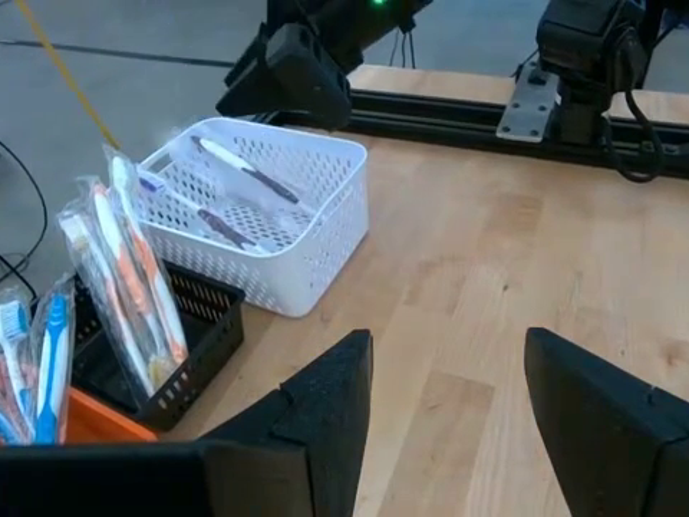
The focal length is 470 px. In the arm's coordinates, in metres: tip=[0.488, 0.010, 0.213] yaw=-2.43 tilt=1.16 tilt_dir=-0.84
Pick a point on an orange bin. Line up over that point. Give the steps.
Orange bin: at (98, 425)
Spot straight below the gripper: below the picture
Offset right in the picture ≈ -0.215 m
Offset up in the picture ≈ 0.074 m
Picture right, in the arm's axes = (cos(yaw), sin(yaw)) = (cos(-2.43), sin(-2.43)) = (-0.757, -0.653)
Picture up, in the arm's axes = (-sin(yaw), cos(yaw)) = (0.653, -0.757)
Move = offset right × picture right + offset up × picture up = -0.215 × (-0.757, -0.653) + 0.074 × (0.653, -0.757) = (0.211, 0.084) m
New position = tip + move = (0.488, 0.010) + (0.211, 0.084) = (0.699, 0.094) m
Length of the move = √(0.211² + 0.084²) = 0.227 m
Lined up before the move (within 0.02 m)? 0.227 ≥ 0.02, so no
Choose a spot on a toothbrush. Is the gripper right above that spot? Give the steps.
Toothbrush: at (75, 227)
Spot straight below the gripper: below the picture
Offset right in the picture ≈ -0.277 m
Offset up in the picture ≈ 0.216 m
Picture right, in the arm's axes = (cos(yaw), sin(yaw)) = (cos(-2.43), sin(-2.43)) = (-0.757, -0.653)
Picture up, in the arm's axes = (-sin(yaw), cos(yaw)) = (0.653, -0.757)
Move = offset right × picture right + offset up × picture up = -0.277 × (-0.757, -0.653) + 0.216 × (0.653, -0.757) = (0.351, 0.017) m
New position = tip + move = (0.488, 0.010) + (0.351, 0.017) = (0.839, 0.027) m
Length of the move = √(0.351² + 0.017²) = 0.351 m
Lined up (within 0.02 m)? 0.351 ≥ 0.02, so no
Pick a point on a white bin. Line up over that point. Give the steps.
White bin: at (315, 162)
Spot straight below the gripper: below the picture
Offset right in the picture ≈ -0.101 m
Offset up in the picture ≈ 0.312 m
Picture right, in the arm's axes = (cos(yaw), sin(yaw)) = (cos(-2.43), sin(-2.43)) = (-0.757, -0.653)
Picture up, in the arm's axes = (-sin(yaw), cos(yaw)) = (0.653, -0.757)
Move = offset right × picture right + offset up × picture up = -0.101 × (-0.757, -0.653) + 0.312 × (0.653, -0.757) = (0.280, -0.170) m
New position = tip + move = (0.488, 0.010) + (0.280, -0.170) = (0.768, -0.160) m
Length of the move = √(0.280² + (-0.170)²) = 0.328 m
Lined up before the move (within 0.02 m)? 0.328 ≥ 0.02, so no
